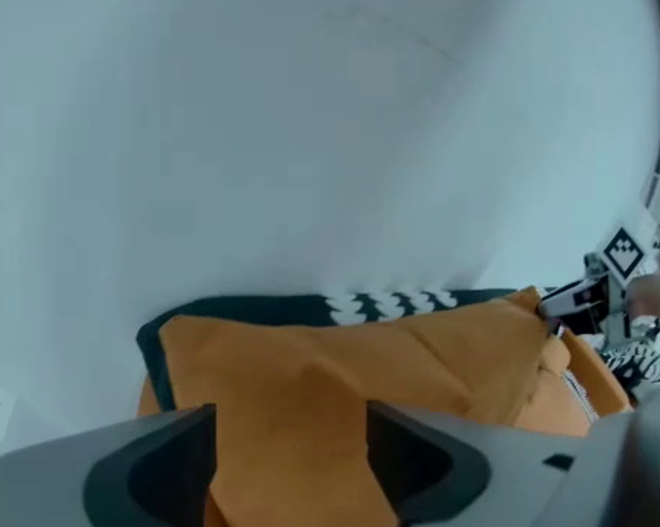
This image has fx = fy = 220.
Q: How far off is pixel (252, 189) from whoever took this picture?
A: 19.3 cm.
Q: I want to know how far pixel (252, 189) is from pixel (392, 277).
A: 22.5 cm.
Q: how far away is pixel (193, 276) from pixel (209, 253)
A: 3.1 cm.
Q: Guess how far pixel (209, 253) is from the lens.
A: 20.3 cm.
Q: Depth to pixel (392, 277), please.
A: 32.4 cm.
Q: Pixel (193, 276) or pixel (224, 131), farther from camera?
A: Pixel (193, 276).
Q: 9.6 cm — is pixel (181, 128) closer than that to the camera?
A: No.
